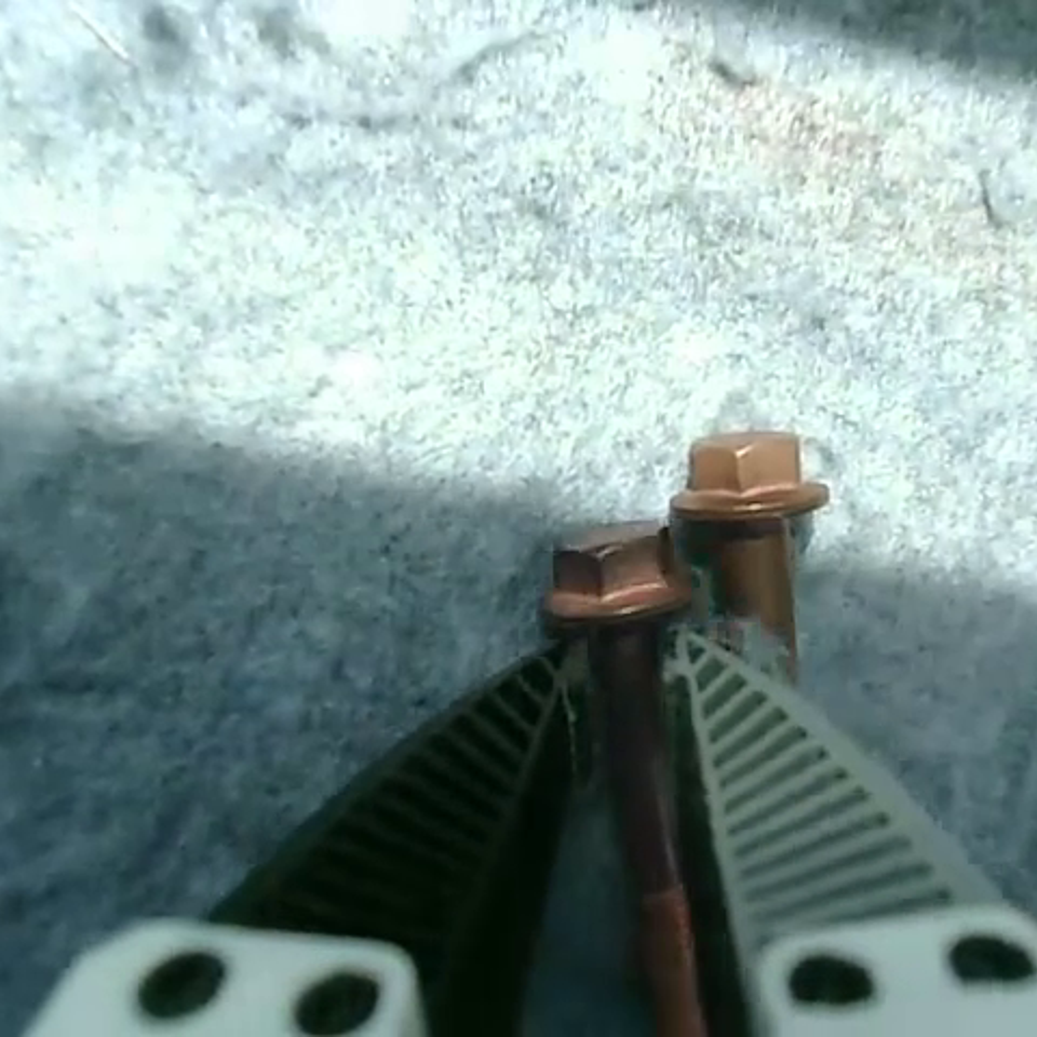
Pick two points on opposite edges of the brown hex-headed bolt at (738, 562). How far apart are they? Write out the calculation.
Physical size ≈ 2.6 cm
Endpoints: (725, 639), (762, 432)
Size in pixels = √((762 - 725)² + (639 - 432)²) = 210 px
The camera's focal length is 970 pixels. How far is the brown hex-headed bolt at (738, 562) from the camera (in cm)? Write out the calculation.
Distance from the camera = focal length × physical size / size in pixels = 970 × 2.6 / 210 = 12.0 cm
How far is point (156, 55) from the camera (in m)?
0.12
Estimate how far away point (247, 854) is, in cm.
12.3
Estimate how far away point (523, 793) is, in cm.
10.3
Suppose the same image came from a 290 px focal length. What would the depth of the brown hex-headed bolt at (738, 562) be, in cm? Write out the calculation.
Distance from the camera = focal length × physical size / size in pixels = 290 × 2.6 / 210 = 3.6 cm
